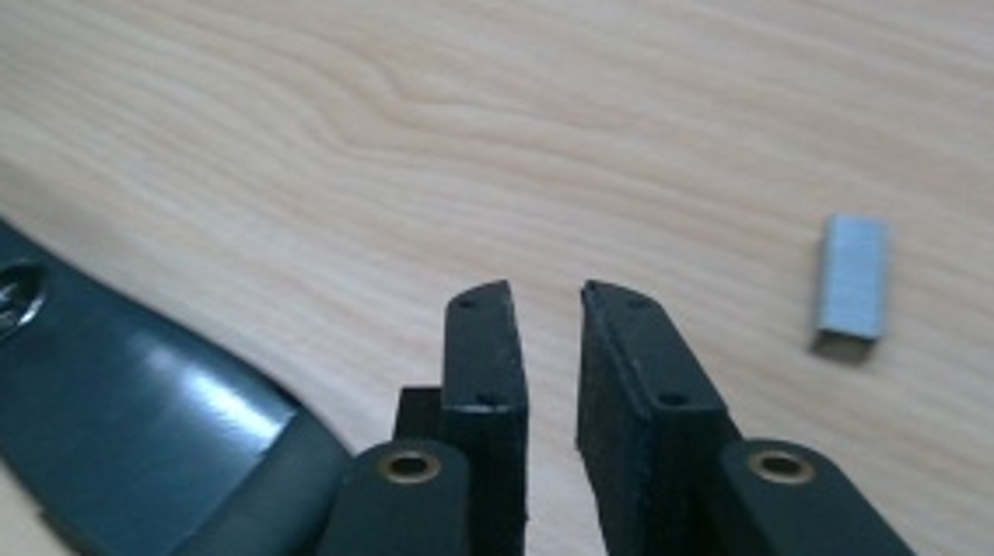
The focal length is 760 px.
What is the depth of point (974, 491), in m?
0.15
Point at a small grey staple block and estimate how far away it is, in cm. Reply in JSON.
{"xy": [855, 236], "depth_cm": 17.8}
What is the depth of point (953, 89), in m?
0.22
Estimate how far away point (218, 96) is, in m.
0.25
